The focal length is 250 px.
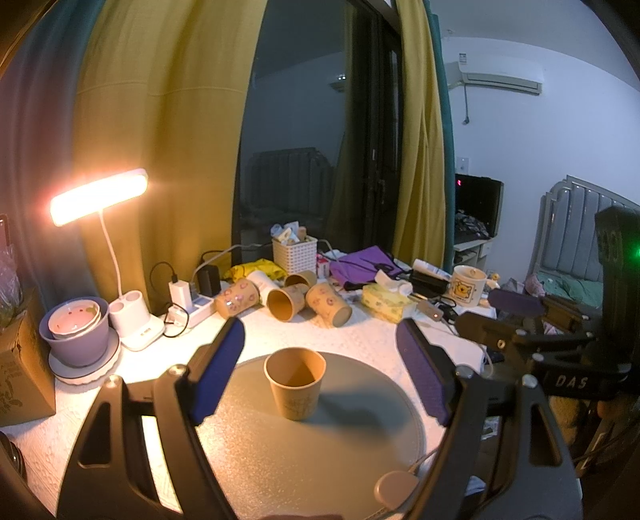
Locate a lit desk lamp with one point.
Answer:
(100, 196)

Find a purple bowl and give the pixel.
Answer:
(76,332)

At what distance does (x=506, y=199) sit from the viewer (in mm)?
1581

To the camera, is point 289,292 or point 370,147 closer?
point 289,292

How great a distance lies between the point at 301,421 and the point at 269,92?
110.0 cm

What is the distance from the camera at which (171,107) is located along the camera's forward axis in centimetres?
35.0

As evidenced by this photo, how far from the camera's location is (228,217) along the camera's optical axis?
0.548 m

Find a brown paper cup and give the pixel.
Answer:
(295,384)

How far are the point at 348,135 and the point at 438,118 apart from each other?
0.514 m

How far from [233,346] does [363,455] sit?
9.65 inches

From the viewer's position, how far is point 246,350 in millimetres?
406

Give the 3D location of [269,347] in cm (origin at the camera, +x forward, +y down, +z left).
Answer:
(42.0, 15.9, 8.9)

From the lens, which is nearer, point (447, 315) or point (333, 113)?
point (447, 315)

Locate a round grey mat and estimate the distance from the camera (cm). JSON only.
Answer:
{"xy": [303, 452], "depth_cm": 22.3}

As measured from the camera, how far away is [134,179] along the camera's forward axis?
25.3cm

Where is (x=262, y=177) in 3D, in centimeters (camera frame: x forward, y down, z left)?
(92.2, -32.7, 22.2)

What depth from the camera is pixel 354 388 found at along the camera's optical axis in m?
0.328

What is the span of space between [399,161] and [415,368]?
1.221 metres

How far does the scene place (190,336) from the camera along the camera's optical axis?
1.386 feet

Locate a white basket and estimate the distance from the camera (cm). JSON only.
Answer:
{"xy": [295, 253], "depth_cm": 63.8}

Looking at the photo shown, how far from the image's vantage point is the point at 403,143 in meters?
1.075

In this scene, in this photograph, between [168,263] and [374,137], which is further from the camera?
[374,137]
